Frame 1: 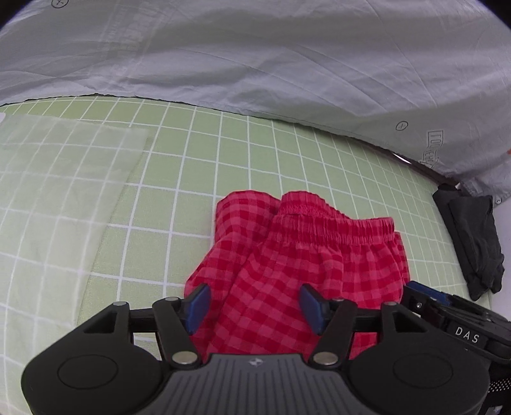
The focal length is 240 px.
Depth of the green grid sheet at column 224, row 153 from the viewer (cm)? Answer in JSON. {"estimate_cm": 26.8}
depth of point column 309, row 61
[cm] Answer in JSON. {"estimate_cm": 26.2}
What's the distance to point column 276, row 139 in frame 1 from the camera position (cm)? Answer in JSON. {"estimate_cm": 31.5}
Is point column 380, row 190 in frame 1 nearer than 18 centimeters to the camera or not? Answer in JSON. {"estimate": false}
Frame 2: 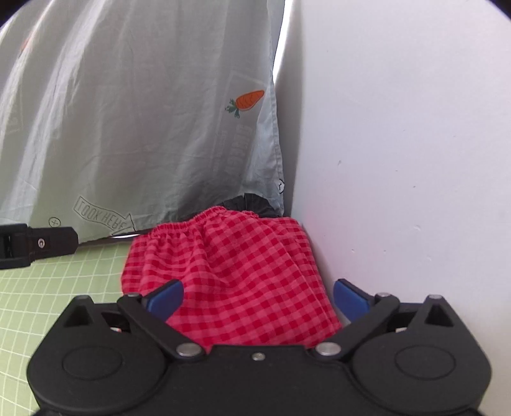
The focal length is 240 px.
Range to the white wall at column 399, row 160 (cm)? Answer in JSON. {"estimate_cm": 15.7}
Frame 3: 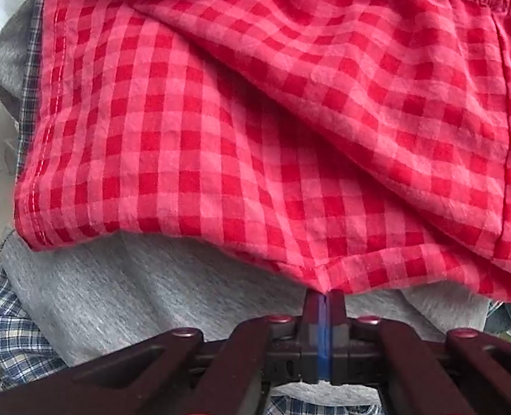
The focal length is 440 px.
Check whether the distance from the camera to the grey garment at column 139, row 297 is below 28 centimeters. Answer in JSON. {"estimate": true}
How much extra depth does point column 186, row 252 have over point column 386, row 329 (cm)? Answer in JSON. {"estimate_cm": 9.2}
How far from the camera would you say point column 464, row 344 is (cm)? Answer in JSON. {"estimate_cm": 8.0}
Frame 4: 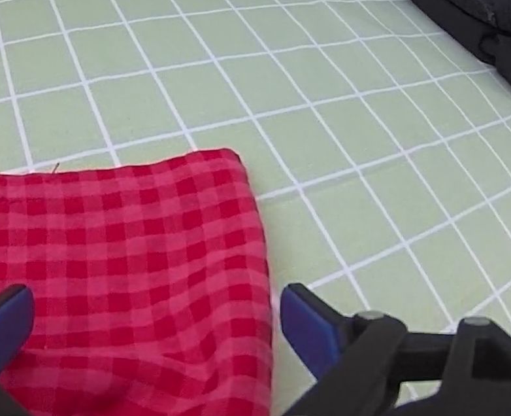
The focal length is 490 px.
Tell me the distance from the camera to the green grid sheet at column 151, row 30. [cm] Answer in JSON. {"estimate_cm": 27.0}
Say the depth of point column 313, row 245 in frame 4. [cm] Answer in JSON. {"estimate_cm": 21.6}
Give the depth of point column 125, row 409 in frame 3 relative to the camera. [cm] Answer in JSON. {"estimate_cm": 6.5}
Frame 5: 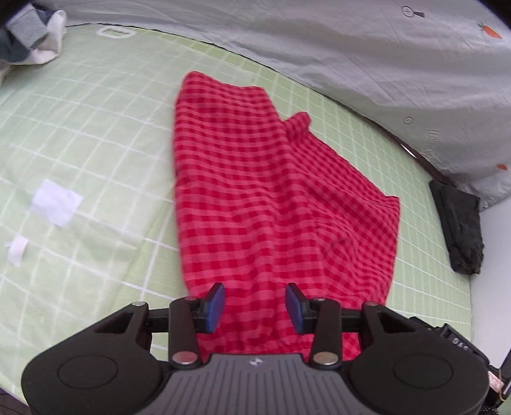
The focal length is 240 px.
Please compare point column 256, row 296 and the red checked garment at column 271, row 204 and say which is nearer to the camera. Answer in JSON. {"estimate": "point column 256, row 296"}
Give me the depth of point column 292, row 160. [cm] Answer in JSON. {"estimate_cm": 27.3}
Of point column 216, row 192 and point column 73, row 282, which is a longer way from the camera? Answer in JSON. {"estimate": "point column 216, row 192"}
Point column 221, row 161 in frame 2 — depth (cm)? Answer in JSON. {"estimate_cm": 39.0}
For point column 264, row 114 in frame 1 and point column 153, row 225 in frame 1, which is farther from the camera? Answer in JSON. {"estimate": "point column 264, row 114 in frame 1"}
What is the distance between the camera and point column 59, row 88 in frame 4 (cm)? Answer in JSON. {"estimate_cm": 22.8}
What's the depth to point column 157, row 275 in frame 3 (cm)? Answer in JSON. {"estimate_cm": 18.9}
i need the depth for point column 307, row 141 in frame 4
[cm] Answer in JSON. {"estimate_cm": 25.1}
